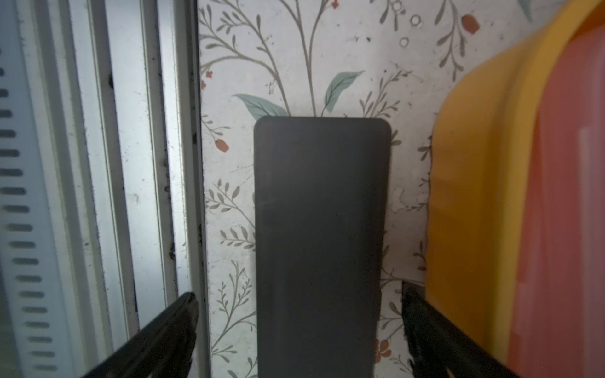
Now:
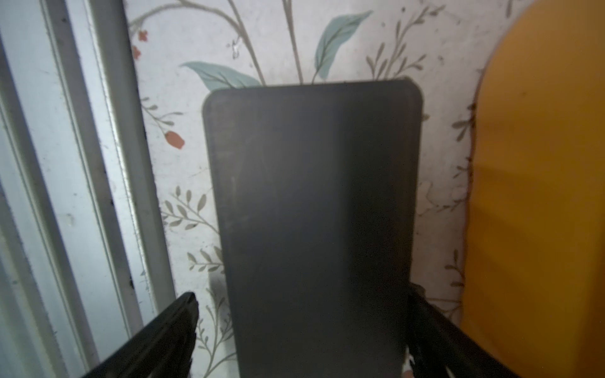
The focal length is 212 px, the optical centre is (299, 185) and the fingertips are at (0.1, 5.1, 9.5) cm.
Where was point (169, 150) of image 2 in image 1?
[217, 152]
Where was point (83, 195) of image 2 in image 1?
[148, 181]
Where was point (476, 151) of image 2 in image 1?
[433, 168]
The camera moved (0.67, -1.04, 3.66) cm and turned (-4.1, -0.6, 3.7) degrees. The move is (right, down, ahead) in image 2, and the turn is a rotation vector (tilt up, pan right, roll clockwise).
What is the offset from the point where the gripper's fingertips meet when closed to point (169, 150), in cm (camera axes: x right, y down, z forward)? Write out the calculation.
Match in image 1: (217, 152)
Lens distortion: small
Corrected for the turn = (217, 152) rotated by (4.1, 0.6, -3.7) degrees = (216, 142)
Disparity in x = 216 - 169 = 47 px
Pixels from centre = 216 - 299 = -83 px
Depth = (focal length * move right - pixels from centre * move ahead) / disparity = (212 * 0.67 - (-83) * 3.66) / 47 = (142.04 - (-303.78)) / 47 = 445.82 / 47 = 9.5 cm
Right of the camera ~ -5.9 cm
Down from the camera ~ -1.4 cm
From the fingertips = (right, down, depth) - fingertips = (-5.9, -1.4, 9.5) - (0.1, 5.1, 9.5) = (-6.0, -6.5, 0.0) cm
Between the fingers? no
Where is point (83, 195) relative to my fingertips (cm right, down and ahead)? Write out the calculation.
Match in image 1: (148, 181)
Lens distortion: small
Corrected for the turn = (148, 181) rotated by (4.1, 0.6, -3.7) degrees = (151, 176)
Disparity in x = 151 - 83 = 68 px
Pixels from centre = 151 - 299 = -148 px
Depth = (focal length * move right - pixels from centre * move ahead) / disparity = (212 * 0.67 - (-148) * 3.66) / 68 = (142.04 - (-541.68)) / 68 = 683.72 / 68 = 10.1 cm
Right of the camera = (x - centre x) * depth / focal length = (83 - 299) * 10.1 / 212 = -10.3 cm
Down from the camera = (y - centre y) * depth / focal length = (195 - 185) * 10.1 / 212 = 0.5 cm
From the fingertips = (right, down, depth) - fingertips = (-10.3, 0.5, 10.1) - (0.1, 5.1, 9.5) = (-10.4, -4.6, 0.6) cm
Between the fingers? no
